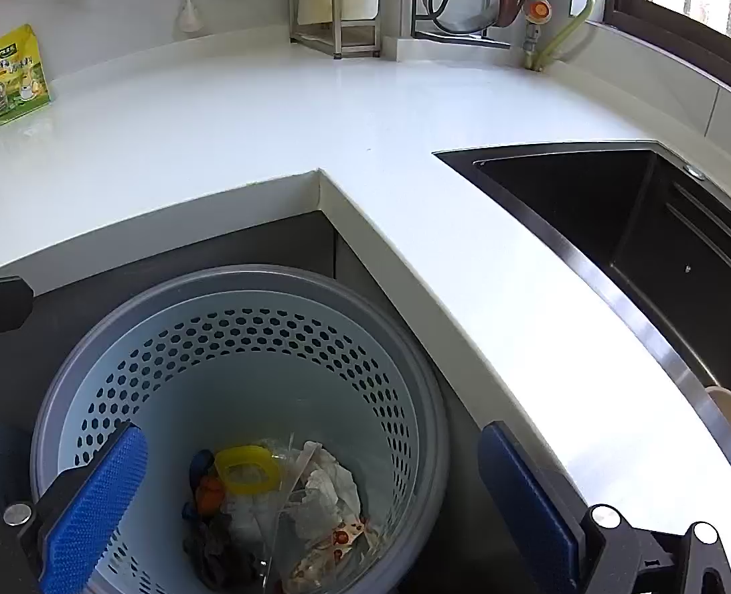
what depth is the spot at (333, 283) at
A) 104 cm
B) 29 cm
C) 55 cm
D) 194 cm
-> B)
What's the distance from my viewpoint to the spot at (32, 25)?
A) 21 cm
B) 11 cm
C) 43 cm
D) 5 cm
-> C)
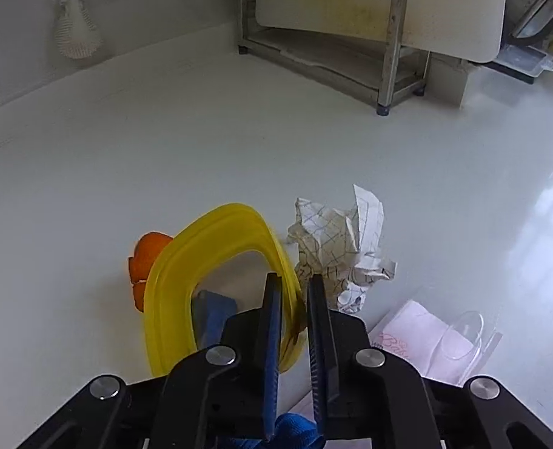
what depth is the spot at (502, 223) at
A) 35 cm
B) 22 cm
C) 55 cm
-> B)
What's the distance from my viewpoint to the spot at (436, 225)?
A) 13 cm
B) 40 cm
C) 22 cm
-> C)
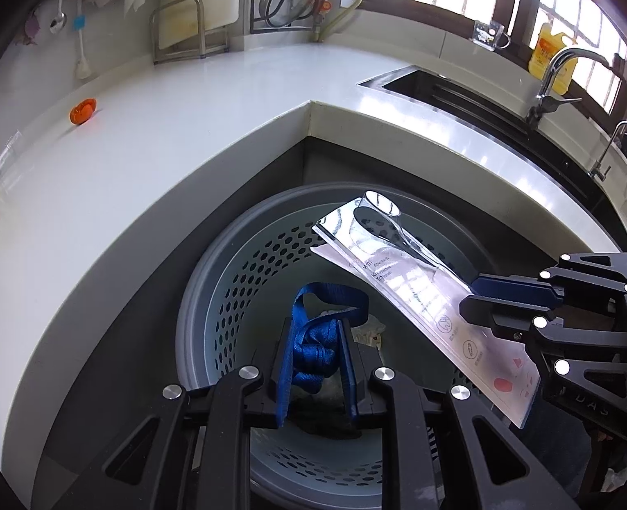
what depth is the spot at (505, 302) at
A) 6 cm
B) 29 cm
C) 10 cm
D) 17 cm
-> C)
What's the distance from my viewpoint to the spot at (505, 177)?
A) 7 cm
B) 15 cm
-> B)
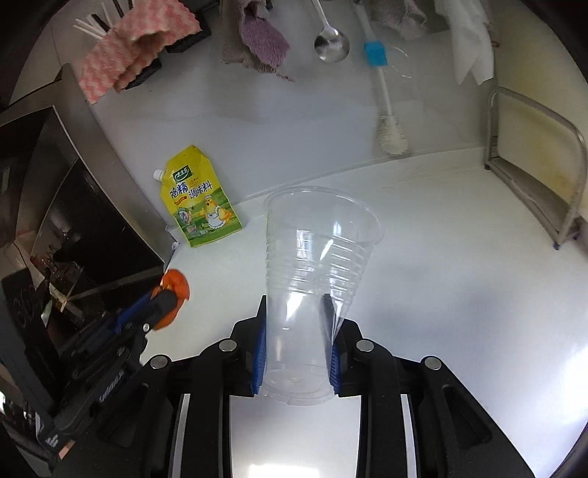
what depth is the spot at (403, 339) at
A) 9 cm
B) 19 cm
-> B)
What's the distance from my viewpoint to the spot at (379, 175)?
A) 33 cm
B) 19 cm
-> A)
